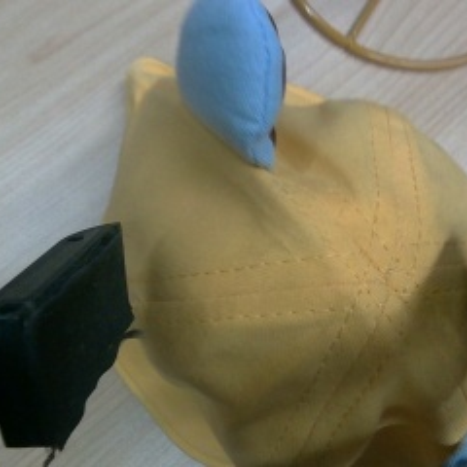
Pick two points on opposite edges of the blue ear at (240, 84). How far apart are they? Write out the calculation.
Actual size: about 2.1 cm
Opposite edges: (179, 84), (283, 84)
Size in the image = 283 - 179 = 104 px
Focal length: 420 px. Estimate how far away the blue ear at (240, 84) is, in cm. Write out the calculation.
Distance from the camera = focal length * actual size / size in the image = 420 * 2.1 / 104 = 8.5 cm
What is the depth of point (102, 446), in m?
0.20
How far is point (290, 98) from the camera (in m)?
0.22
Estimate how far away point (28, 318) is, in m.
0.06
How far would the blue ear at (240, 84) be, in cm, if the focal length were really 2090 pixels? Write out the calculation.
Distance from the camera = focal length * actual size / size in the image = 2090 * 2.1 / 104 = 42.2 cm
